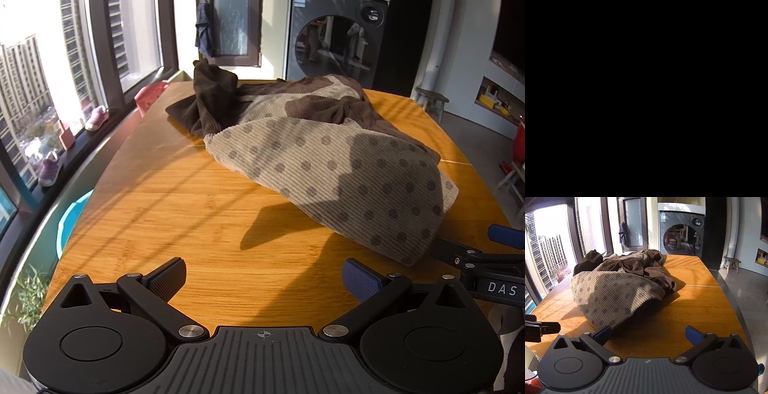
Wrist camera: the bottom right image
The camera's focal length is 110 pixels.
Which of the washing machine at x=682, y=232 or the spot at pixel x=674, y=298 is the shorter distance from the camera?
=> The spot at pixel x=674, y=298 is nearer the lens.
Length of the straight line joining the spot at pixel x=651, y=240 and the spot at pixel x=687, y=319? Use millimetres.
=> Roughly 1578 millimetres.
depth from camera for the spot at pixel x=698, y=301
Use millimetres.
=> That's 248 millimetres.
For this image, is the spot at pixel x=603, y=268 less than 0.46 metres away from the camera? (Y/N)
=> Y.
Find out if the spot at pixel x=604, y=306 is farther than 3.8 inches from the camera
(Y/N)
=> Y.
